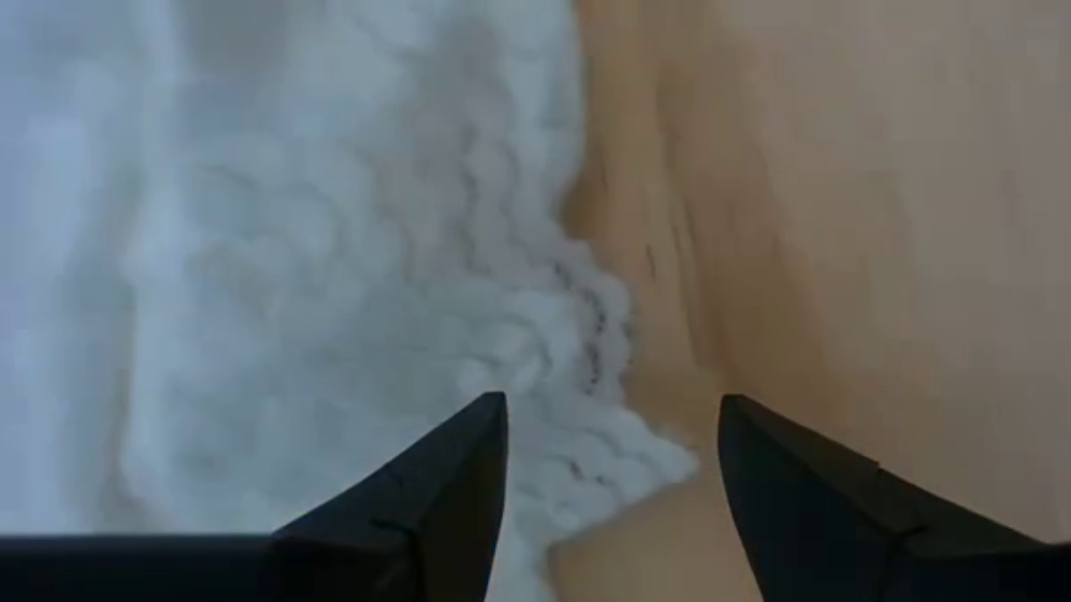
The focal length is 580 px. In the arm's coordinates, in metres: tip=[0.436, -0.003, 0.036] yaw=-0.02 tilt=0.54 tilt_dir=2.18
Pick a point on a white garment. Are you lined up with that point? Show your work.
White garment: at (298, 271)
Spot straight below the gripper: (663, 412)
Offset right in the image: about -0.084 m
Offset up in the image: about 0.035 m
Image right, in the arm's axes = (cos(yaw), sin(yaw)) = (cos(-0.02), sin(-0.02)) = (1.000, -0.020)
Image up, in the arm's axes = (-sin(yaw), cos(yaw)) = (0.020, 1.000)
Move = offset right * image right + offset up * image up = -0.084 * (1.000, -0.020) + 0.035 * (0.020, 1.000) = (-0.083, 0.037) m
New position = tip + move = (0.436, -0.003) + (-0.083, 0.037) = (0.353, 0.034) m
Length of the move = sqrt((-0.083)^2 + 0.037^2) = 0.091 m
Lined up (within 0.02 m)? 0.091 >= 0.02, so no
